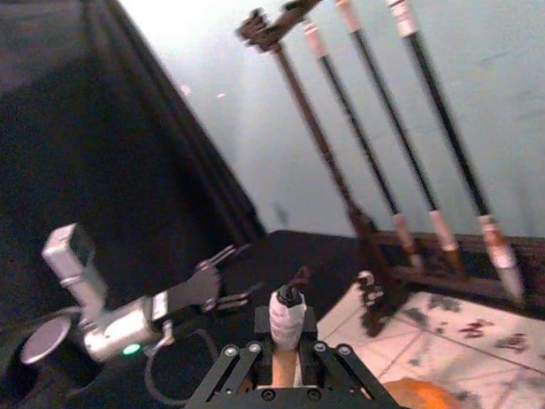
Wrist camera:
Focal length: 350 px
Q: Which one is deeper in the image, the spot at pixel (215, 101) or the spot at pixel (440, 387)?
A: the spot at pixel (215, 101)
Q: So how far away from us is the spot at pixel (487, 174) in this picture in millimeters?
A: 374 mm
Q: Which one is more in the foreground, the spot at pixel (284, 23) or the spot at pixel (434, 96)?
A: the spot at pixel (434, 96)
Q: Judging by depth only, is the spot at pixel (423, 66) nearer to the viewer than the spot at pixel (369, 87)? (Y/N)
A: Y
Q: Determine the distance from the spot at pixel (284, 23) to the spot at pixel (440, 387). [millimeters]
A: 348 mm
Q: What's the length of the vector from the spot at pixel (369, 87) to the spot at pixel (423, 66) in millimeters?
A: 220 mm
